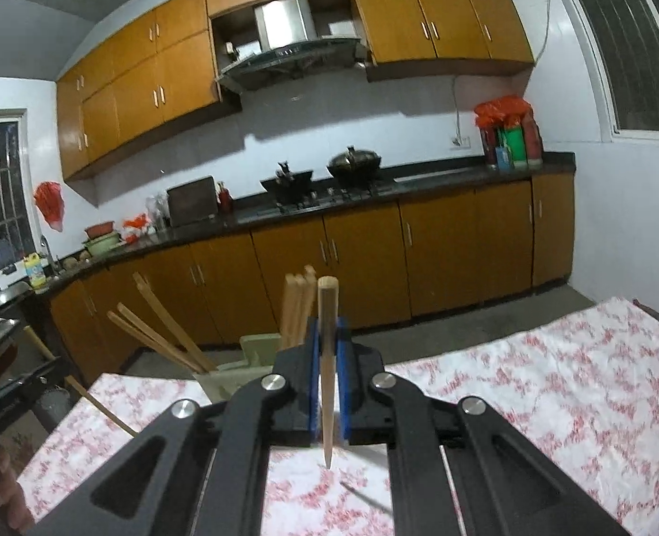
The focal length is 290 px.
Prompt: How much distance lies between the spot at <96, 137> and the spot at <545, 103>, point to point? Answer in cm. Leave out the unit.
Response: 319

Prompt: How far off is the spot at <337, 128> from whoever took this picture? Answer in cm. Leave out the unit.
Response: 180

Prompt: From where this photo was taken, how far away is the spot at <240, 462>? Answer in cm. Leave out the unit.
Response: 5

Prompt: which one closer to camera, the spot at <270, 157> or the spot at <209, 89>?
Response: spot at <209, 89>

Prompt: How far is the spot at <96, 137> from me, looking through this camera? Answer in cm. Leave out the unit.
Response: 149

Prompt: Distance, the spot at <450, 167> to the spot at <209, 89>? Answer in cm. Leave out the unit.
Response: 167

